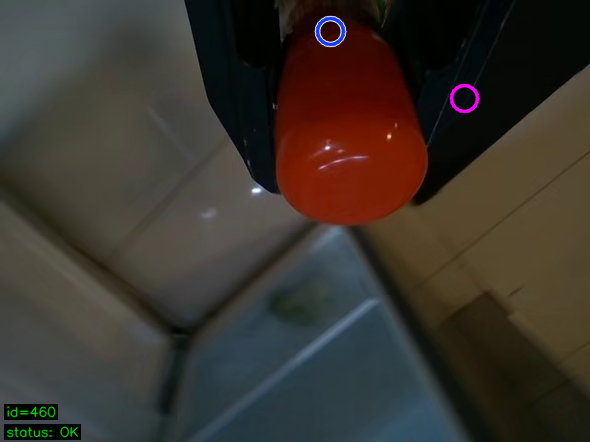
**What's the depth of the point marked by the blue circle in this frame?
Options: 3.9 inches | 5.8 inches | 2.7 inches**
2.7 inches

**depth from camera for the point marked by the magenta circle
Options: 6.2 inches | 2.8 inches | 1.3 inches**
2.8 inches

